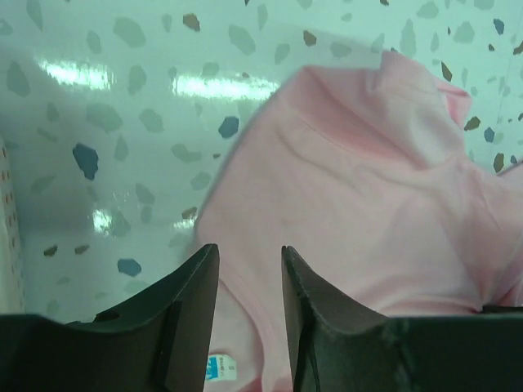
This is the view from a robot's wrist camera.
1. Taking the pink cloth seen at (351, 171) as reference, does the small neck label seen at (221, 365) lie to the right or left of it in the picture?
Left.
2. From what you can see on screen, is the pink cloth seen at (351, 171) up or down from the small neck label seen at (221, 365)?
Up.
